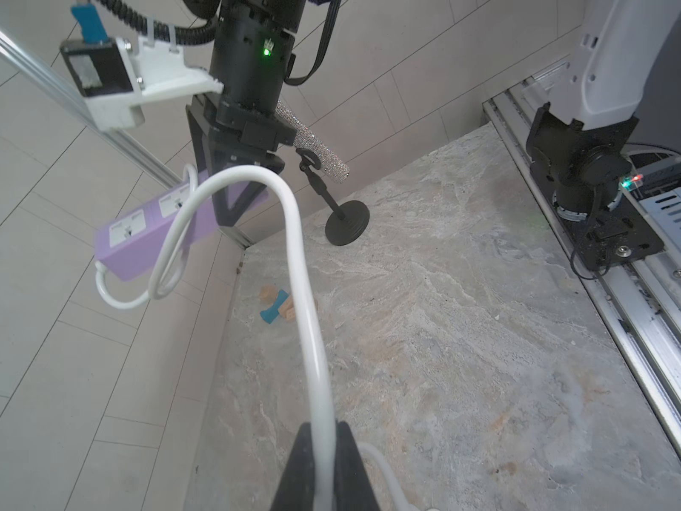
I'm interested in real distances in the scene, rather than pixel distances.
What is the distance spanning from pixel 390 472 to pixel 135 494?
1.540 ft

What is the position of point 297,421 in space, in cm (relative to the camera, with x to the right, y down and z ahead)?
(-7.6, 27.1, 48.4)

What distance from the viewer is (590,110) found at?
0.313 metres

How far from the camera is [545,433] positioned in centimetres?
32.4

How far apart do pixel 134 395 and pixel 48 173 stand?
42.6 centimetres

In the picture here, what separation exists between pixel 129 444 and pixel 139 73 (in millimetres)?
591

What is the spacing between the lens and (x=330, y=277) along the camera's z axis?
0.625 metres

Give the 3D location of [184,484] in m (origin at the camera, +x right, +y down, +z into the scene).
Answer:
(-0.317, 0.436, 0.548)

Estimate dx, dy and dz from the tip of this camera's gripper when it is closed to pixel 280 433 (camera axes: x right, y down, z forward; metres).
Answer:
(-0.101, 0.239, 0.395)

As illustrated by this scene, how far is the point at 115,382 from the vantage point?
50.7 centimetres

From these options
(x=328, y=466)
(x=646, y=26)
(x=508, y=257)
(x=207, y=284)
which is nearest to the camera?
(x=328, y=466)

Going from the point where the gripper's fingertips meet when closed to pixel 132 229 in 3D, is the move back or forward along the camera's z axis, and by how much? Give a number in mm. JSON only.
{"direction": "forward", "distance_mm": 161}

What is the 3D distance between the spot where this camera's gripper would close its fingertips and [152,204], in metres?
0.264

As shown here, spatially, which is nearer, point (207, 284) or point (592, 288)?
point (592, 288)

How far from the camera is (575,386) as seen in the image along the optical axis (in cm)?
33.4

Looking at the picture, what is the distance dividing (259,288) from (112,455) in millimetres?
412

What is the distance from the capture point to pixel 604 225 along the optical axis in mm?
390

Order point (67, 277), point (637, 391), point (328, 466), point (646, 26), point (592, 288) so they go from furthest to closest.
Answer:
point (67, 277), point (592, 288), point (637, 391), point (646, 26), point (328, 466)

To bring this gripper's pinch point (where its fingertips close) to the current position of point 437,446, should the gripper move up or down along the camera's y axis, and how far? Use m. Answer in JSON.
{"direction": "down", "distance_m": 0.176}

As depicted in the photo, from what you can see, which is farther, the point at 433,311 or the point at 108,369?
the point at 108,369

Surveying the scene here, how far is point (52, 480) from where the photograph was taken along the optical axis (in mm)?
401

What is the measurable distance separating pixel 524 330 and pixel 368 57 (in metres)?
0.529

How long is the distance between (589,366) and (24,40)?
3.411ft

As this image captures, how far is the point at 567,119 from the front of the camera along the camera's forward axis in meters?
0.336

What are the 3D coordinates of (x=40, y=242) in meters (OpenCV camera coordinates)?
(-0.523, -0.022, 0.471)

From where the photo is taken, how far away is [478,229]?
1.650ft

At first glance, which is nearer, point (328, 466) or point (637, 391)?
point (328, 466)
